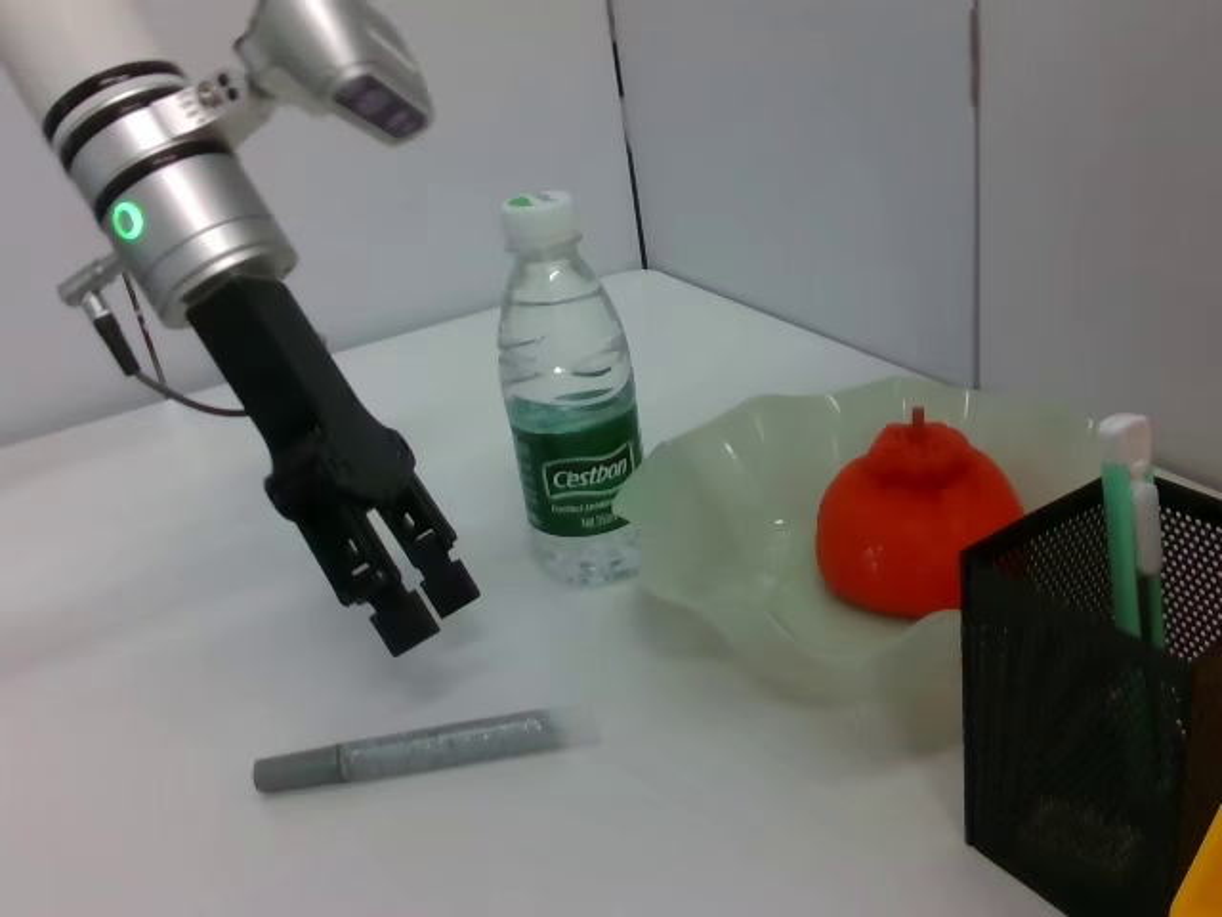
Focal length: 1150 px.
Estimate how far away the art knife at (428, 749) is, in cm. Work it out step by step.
True span ≈ 12.7 cm
Endpoints: (255, 779), (588, 722)
Apparent span = √((588 − 255)² + (779 − 722)²) = 338 px
Distance from the camera = focal length × true span ÷ apparent span = 1150 × 12.7 ÷ 338 = 43.2 cm
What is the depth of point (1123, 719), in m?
0.296
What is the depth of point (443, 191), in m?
0.914
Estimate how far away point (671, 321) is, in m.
0.874
